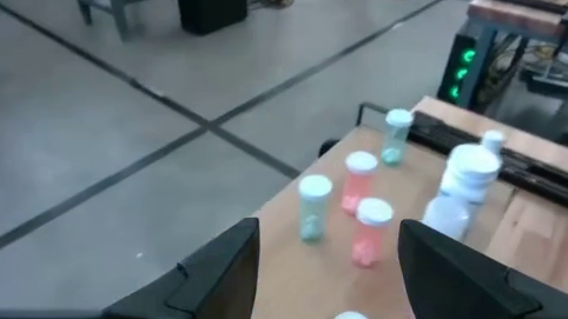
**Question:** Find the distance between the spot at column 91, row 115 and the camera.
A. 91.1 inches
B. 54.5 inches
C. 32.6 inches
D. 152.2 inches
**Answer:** A

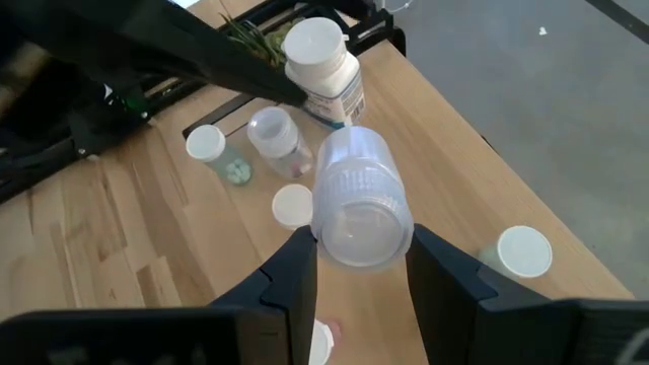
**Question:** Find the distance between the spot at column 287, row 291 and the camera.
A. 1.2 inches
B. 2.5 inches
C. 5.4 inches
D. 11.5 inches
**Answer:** B

